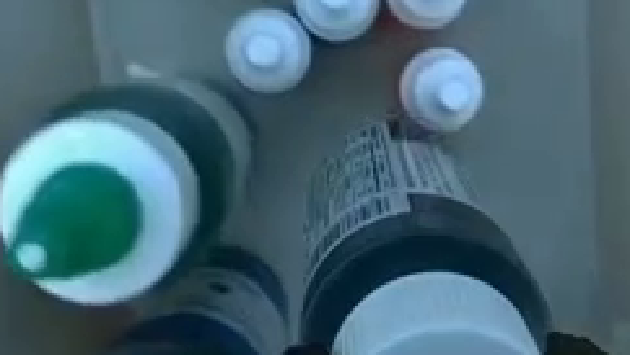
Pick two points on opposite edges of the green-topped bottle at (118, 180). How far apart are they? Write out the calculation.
Real span ≈ 2.7 cm
Edge pixels: (62, 112), (186, 262)
Span in pixels = sqrt((186 - 62)^2 + (262 - 112)^2) = 195 px
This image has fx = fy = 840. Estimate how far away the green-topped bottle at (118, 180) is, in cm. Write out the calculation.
Distance from the camera = focal length * real span / span in pixels = 840 * 2.7 / 195 = 11.6 cm
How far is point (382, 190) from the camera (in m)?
0.132
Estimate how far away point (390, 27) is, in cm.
21.0
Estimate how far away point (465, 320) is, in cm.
9.3
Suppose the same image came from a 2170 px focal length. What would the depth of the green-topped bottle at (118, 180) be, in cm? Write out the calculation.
Distance from the camera = focal length * real span / span in pixels = 2170 * 2.7 / 195 = 30.0 cm
